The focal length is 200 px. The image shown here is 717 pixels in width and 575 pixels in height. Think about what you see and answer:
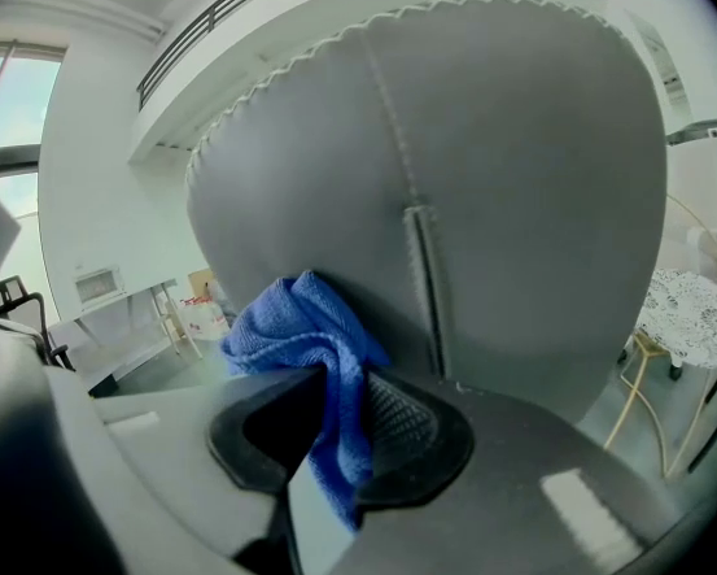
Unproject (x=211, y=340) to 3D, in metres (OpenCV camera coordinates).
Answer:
(-1.637, 0.638, 1.865)

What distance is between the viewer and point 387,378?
88 mm

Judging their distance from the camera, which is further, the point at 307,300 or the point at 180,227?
the point at 180,227

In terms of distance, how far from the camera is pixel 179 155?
1.888 metres

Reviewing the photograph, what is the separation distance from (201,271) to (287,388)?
130.61 inches

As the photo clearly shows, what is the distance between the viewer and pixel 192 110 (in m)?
1.273

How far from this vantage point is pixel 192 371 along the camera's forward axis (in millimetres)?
1266

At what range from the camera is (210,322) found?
191.3cm

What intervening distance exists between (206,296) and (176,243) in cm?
90.7

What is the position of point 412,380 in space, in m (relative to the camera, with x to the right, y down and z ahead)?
(0.026, 0.045, 0.089)

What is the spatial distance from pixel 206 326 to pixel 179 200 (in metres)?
1.954

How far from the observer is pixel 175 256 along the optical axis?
2.076m

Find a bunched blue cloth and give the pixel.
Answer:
(302, 336)

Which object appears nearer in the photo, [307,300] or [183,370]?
[307,300]

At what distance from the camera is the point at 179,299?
2.123 m

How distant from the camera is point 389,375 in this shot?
0.293ft

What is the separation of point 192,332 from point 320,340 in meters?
2.719
